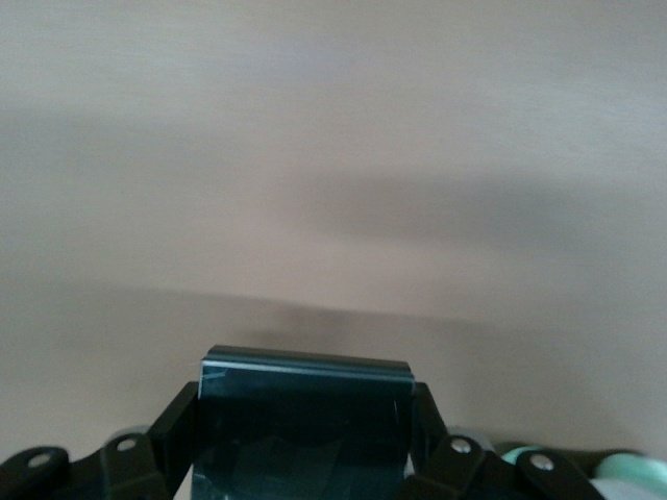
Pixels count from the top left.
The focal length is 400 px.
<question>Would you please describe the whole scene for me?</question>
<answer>Most of the view is a plain, pale greyish-beige surface with soft, blurry shadows. Along the bottom edge are black jointed gripper parts on either side of a dark, glossy, boxy piece. A bit of mint green shows in the lower right corner.</answer>
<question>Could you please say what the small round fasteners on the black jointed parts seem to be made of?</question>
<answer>Metal, by the look of them.</answer>
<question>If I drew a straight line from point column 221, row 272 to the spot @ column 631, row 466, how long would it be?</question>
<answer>256 millimetres</answer>
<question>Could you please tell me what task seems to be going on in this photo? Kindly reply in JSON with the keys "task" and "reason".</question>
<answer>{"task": "unclear", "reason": "The view is mostly a plain pale surface with a gripper at the bottom edge, so no particular task can be made out."}</answer>
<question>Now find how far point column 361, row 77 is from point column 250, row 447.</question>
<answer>148 millimetres</answer>
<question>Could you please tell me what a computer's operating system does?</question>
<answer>It manages the computer's hardware and lets other programs run on it.</answer>
